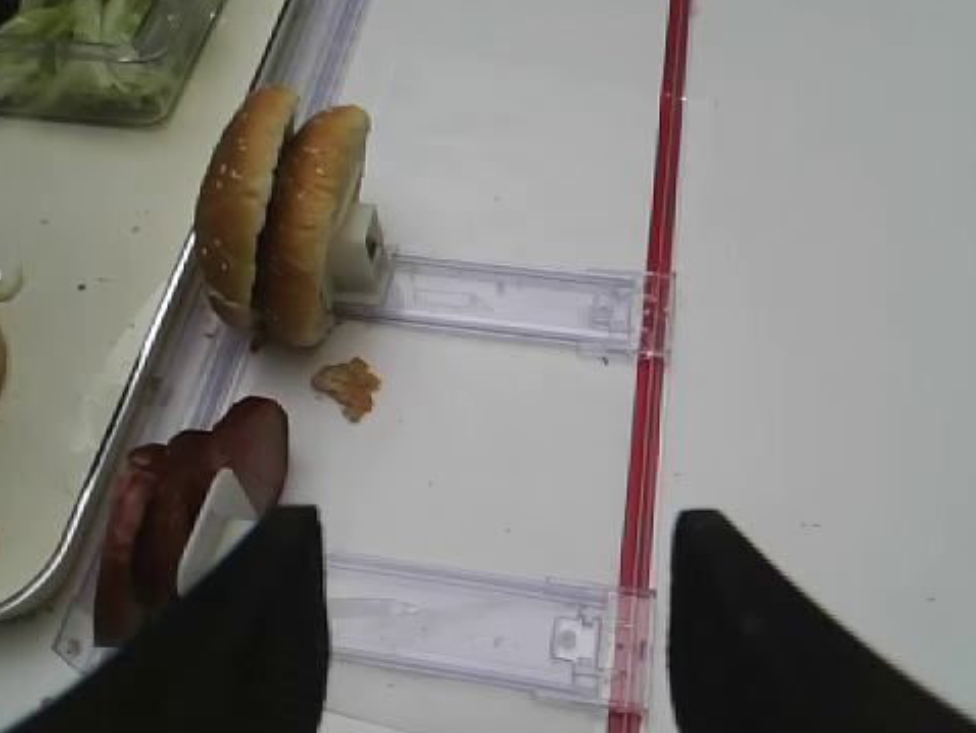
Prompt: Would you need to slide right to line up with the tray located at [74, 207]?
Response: no

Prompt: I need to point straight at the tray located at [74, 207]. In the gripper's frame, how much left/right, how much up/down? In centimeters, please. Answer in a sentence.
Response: To line the gripper up with the tray located at [74, 207] in its own frame, it should move 17.6 centimeters left and 4.0 centimeters down.

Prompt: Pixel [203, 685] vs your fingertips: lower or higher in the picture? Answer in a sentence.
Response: Pixel [203, 685] is lower in the picture.

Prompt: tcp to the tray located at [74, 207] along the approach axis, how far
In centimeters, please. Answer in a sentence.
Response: Only counting the approach direction, the tray located at [74, 207] is forward of the fingertip plane by 30.8 centimeters.

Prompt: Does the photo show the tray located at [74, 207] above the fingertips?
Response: Yes.

